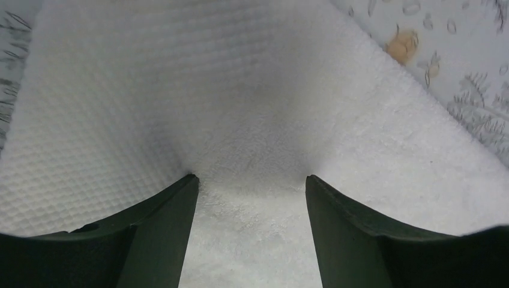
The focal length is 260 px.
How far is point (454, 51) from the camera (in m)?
0.149
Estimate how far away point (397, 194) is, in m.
0.186
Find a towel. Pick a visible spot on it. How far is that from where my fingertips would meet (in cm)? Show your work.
Where the fingertips would meet: at (251, 180), depth ≈ 14.9 cm
Towel: at (244, 92), depth ≈ 13.1 cm
Forward = object depth − fingertip depth = 13.1 − 14.9 = -1.8 cm
Right of the fingertips ≈ -0.3 cm
Down from the fingertips ≈ -4.7 cm
Distance = √(forward² + right² + down²) = √((-1.8)² + (-0.3)² + (-4.7)²) = 5.0 cm
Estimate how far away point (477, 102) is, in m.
0.173
